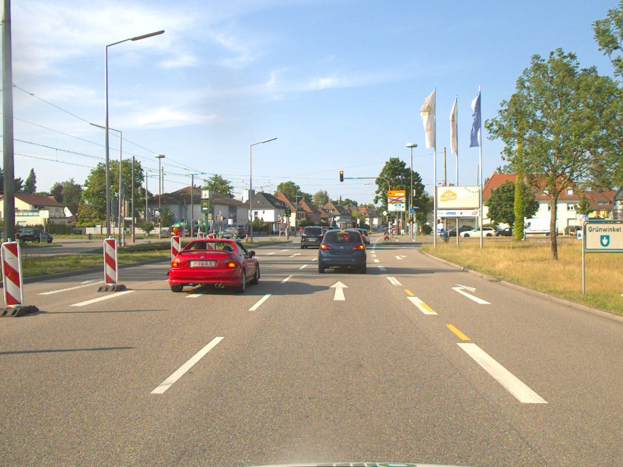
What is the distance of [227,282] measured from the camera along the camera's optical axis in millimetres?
13885

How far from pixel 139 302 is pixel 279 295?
3.10 metres

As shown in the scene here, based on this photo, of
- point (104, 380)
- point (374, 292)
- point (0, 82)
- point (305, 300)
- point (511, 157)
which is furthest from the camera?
point (511, 157)

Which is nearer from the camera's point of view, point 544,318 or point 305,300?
point 544,318

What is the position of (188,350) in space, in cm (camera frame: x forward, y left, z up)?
(784, 152, -137)

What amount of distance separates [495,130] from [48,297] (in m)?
23.1

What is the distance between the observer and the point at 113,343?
8161 mm

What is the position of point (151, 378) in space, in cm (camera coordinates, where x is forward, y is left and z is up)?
(629, 158, -137)

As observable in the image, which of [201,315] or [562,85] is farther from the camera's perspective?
[562,85]

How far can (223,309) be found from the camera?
1164 cm

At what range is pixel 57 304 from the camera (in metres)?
12.2

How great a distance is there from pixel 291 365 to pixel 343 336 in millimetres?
1989

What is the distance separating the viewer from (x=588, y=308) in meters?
12.6

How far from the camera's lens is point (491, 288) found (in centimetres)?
1645

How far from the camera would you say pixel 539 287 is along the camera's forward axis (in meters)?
16.1

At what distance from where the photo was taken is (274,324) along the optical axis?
10035 millimetres

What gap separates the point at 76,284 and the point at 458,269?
13978 mm

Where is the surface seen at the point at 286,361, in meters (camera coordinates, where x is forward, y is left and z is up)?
(7.25, 0.28, -1.40)

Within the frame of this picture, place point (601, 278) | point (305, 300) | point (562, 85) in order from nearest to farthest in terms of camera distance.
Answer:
point (305, 300)
point (601, 278)
point (562, 85)

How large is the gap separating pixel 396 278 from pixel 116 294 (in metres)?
8.56

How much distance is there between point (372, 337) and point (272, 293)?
603cm

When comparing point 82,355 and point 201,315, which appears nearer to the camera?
point 82,355

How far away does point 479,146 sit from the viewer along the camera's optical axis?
1743 inches
